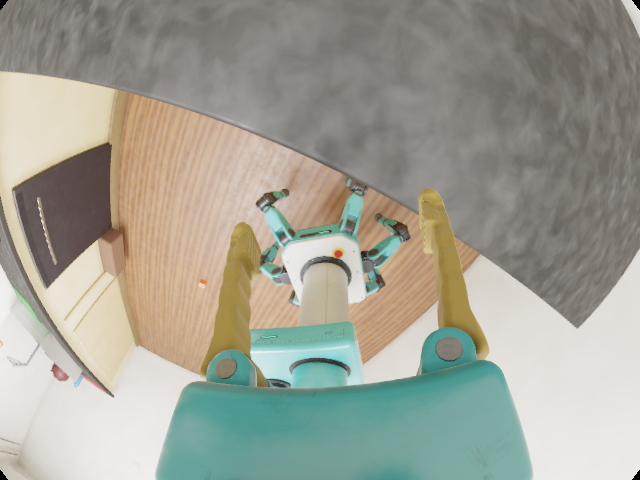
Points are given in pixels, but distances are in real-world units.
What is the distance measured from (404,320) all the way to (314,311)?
4.220 feet

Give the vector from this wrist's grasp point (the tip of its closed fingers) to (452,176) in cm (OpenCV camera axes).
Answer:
(13.1, -5.5, 4.6)

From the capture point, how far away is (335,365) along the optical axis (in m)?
0.526

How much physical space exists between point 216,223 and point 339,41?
1.311m

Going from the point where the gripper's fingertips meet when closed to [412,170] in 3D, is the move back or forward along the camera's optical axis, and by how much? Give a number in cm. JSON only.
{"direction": "forward", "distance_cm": 4.6}

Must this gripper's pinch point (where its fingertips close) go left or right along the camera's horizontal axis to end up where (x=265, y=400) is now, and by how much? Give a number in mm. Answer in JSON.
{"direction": "left", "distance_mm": 26}

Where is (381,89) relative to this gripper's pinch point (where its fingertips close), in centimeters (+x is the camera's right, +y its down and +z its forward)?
(4.5, -12.5, 0.6)

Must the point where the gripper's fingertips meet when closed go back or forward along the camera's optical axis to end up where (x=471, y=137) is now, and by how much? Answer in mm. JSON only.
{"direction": "forward", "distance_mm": 20}

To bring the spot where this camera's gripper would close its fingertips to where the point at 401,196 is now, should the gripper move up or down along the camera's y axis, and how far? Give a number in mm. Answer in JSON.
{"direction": "up", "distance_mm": 33}

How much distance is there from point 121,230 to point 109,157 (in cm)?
63.2

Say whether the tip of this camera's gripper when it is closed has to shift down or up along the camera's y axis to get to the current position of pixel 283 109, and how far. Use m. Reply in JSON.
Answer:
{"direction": "up", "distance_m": 0.109}

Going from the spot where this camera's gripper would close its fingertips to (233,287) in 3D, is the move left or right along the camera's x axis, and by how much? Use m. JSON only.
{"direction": "left", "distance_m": 0.057}

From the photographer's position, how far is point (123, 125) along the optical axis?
37.98 inches

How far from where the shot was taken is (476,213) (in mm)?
242

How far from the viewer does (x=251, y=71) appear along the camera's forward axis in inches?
6.95

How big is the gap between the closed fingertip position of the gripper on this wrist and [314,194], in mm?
1040

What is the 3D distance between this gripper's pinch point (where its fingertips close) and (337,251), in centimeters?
68.5

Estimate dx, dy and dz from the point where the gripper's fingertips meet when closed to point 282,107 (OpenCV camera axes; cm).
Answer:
(-4.7, -11.1, 2.0)

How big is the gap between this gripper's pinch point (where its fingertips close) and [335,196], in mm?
1040

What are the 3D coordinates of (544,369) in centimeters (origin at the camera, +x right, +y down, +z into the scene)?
(102.1, 58.9, 61.1)
